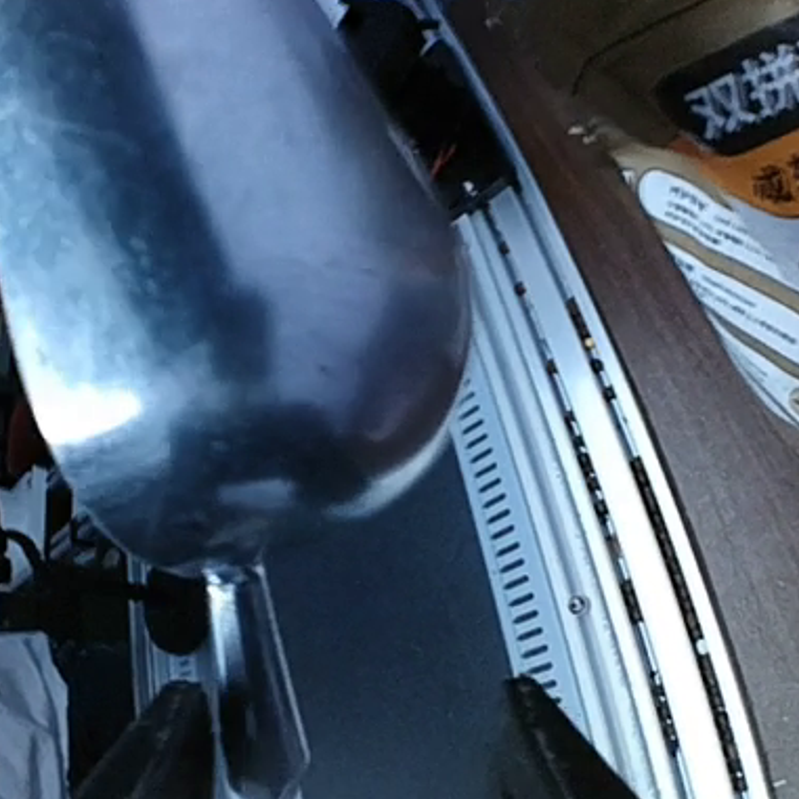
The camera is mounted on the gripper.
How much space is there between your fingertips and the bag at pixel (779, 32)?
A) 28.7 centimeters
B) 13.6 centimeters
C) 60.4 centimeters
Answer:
B
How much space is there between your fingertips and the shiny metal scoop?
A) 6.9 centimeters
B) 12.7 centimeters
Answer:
A
